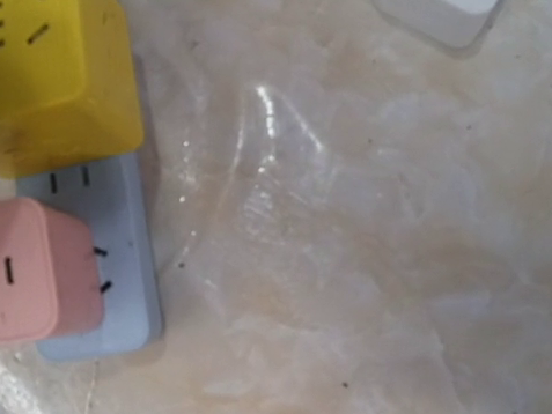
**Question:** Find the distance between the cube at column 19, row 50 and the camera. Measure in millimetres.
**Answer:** 154 mm

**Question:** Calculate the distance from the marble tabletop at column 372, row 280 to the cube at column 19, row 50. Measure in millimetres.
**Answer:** 149 mm

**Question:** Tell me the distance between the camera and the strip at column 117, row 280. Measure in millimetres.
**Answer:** 201 mm

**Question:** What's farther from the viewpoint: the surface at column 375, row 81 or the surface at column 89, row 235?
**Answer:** the surface at column 375, row 81

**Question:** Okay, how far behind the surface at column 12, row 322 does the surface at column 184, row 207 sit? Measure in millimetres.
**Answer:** 75 mm

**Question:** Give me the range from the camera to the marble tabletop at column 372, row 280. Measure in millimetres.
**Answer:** 226 mm

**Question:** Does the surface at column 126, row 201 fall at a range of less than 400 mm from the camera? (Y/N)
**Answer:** Y

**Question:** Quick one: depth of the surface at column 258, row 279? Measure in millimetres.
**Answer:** 227 mm

